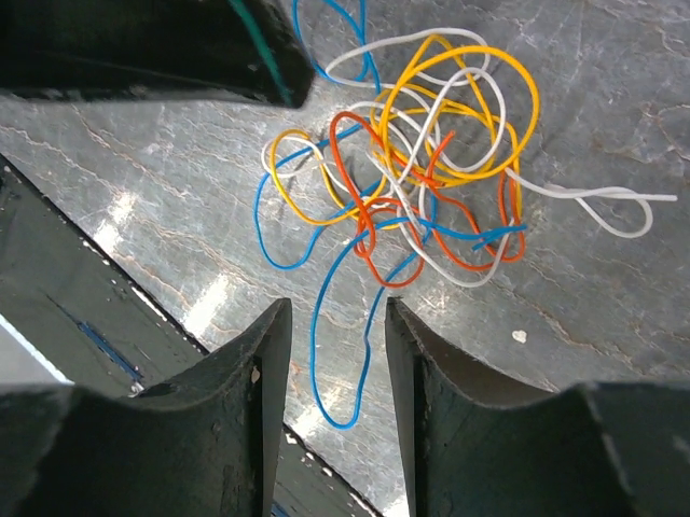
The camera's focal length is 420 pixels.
please estimate depth for pixel (x=343, y=296)
23.2 cm.
Judge whether pixel (x=560, y=214) lies more than 10 cm away from the camera. Write 1 for yes and 0 for no.
1
What's the camera depth reading for pixel (x=247, y=416)?
8.2 cm.
For this image, determine the depth of pixel (x=384, y=204).
20.8 cm.
How far is pixel (x=167, y=290) from where the picture was taken?
27.1 cm.
Of pixel (x=672, y=187) and pixel (x=302, y=416), is the latter farther from the camera? Write 1 for yes and 0 for no.
1
Estimate how far pixel (x=672, y=187) lies from pixel (x=384, y=204) in the physical scene.
12.0 cm.
Work out how far pixel (x=560, y=214) is from pixel (x=167, y=290).
23.0 cm.
